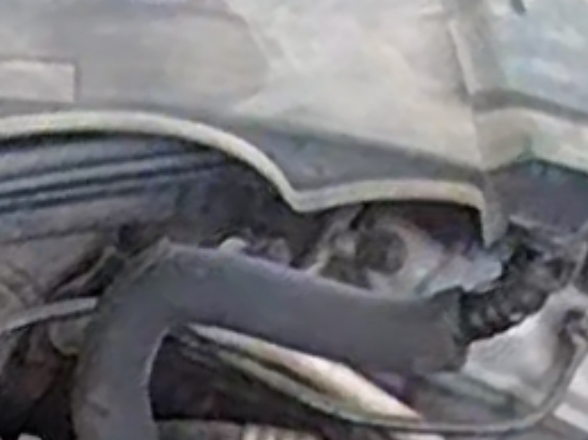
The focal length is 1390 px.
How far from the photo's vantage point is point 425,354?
0.518 metres

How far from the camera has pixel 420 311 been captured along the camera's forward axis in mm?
517

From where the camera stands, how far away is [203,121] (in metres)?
0.640

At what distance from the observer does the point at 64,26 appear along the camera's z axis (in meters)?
0.663

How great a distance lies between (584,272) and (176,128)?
0.248 metres

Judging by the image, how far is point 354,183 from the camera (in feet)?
2.200

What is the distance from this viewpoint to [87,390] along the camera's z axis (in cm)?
57.4

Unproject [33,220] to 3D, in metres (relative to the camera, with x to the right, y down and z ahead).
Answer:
(-0.131, 0.000, 0.693)

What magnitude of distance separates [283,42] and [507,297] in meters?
0.233

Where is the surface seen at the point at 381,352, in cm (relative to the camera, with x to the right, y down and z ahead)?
(3.2, 4.9, 52.6)

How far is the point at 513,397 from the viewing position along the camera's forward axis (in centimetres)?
75.4

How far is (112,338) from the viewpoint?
571 millimetres

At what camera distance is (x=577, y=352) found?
0.734 meters

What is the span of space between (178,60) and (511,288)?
0.230 metres

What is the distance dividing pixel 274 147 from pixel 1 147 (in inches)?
5.02

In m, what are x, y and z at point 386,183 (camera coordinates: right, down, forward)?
(0.044, -0.018, 0.677)

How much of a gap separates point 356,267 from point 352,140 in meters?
0.098
